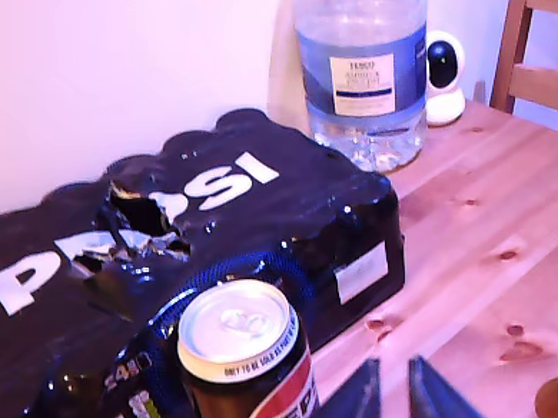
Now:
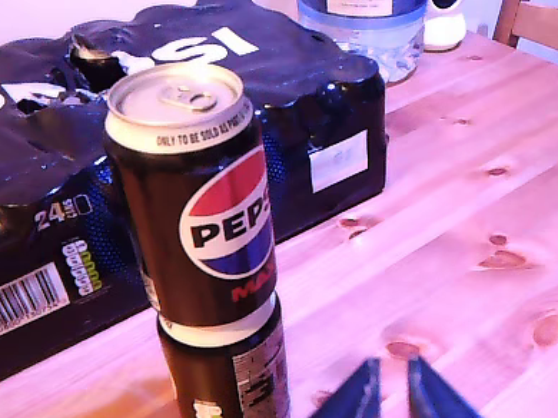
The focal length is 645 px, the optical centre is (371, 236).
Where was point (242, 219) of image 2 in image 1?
[296, 412]
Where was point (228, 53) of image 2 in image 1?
[252, 183]
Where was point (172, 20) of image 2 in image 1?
[197, 149]
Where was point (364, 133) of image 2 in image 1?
[382, 244]
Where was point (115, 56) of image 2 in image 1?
[151, 198]
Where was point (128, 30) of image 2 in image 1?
[159, 166]
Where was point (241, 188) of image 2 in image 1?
[295, 391]
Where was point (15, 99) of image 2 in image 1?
[69, 256]
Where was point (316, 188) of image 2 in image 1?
[344, 300]
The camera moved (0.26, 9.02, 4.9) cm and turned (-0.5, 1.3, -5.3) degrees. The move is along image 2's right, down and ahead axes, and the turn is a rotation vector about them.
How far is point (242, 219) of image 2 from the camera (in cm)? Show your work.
Same point in image 1: (296, 412)
Lens distortion: small
Without the rotation = (296, 412) rotated by (0.5, -1.3, 5.3) degrees = (266, 398)
Disparity in y = 398 - 219 = 179 px
Pixels from centre = 398 - 236 = 162 px
Depth = (focal length * move down - pixels from centre * move ahead) / disparity = (645 * 9.02 - 162 * 4.9) / 179 = (5817.9 - 793.8) / 179 = 5024.1 / 179 = 28.1 cm
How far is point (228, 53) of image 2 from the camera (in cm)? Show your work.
Same point in image 1: (252, 183)
Lens distortion: small
Without the rotation = (252, 183) rotated by (0.5, -1.3, 5.3) degrees = (242, 166)
Disparity in y = 166 - 53 = 113 px
Pixels from centre = 166 - 236 = -70 px
Depth = (focal length * move down - pixels from centre * move ahead) / disparity = (645 * 9.02 - (-70) * 4.9) / 113 = (5817.9 - (-343)) / 113 = 6160.9 / 113 = 54.5 cm
